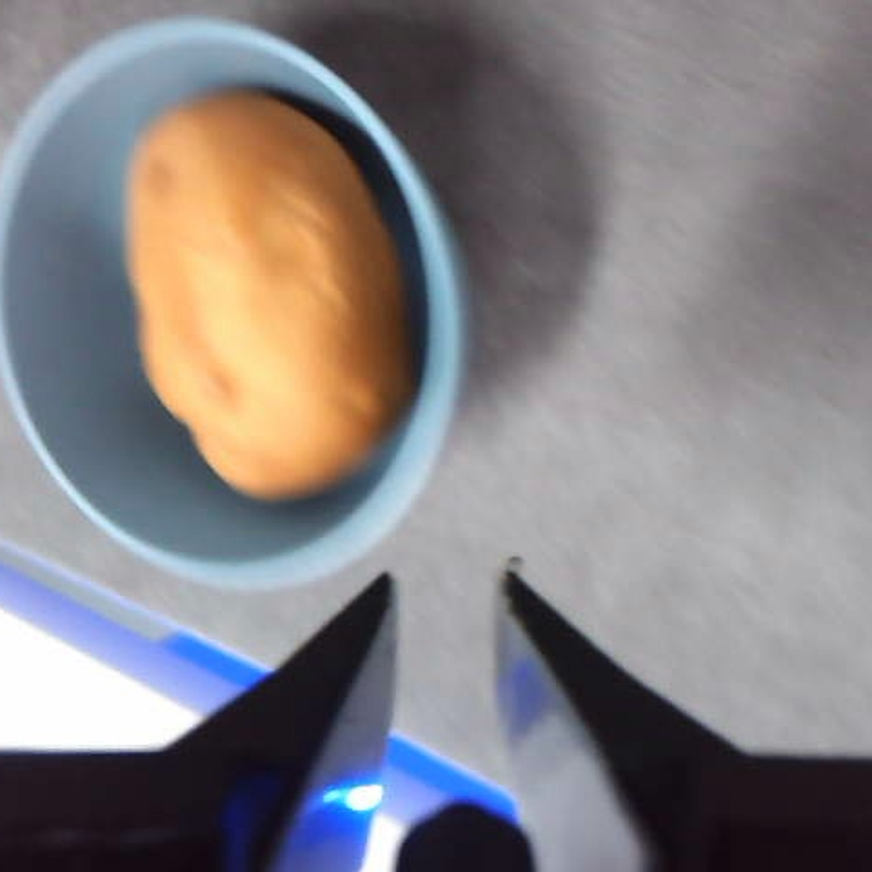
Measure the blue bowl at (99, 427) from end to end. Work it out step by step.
Actual size ≈ 12.4 cm
Edge pixels: (66, 70), (378, 538)
Apparent size = √((378 − 66)² + (538 − 70)²) = 562 px
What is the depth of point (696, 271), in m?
0.197
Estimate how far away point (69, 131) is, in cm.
19.1
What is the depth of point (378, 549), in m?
0.241
